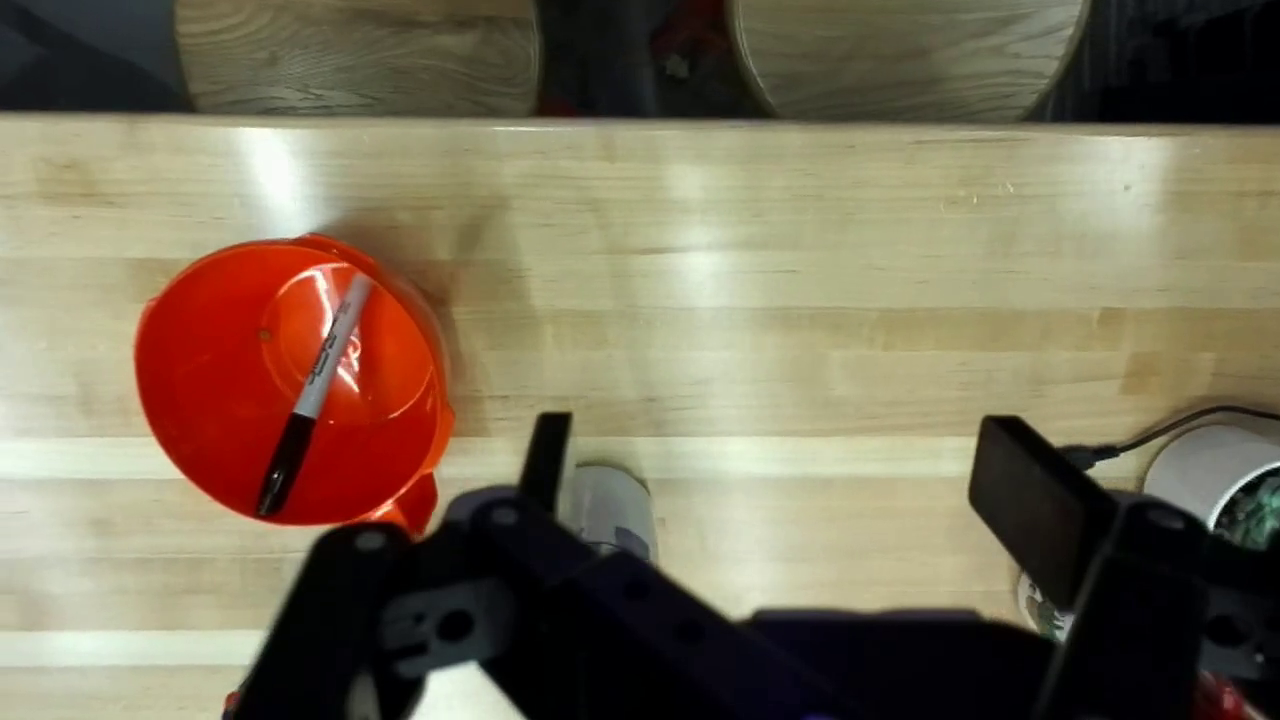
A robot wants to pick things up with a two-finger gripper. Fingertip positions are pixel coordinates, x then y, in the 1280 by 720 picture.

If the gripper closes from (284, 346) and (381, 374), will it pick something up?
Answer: Yes

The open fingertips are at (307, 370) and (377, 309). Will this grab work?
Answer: No

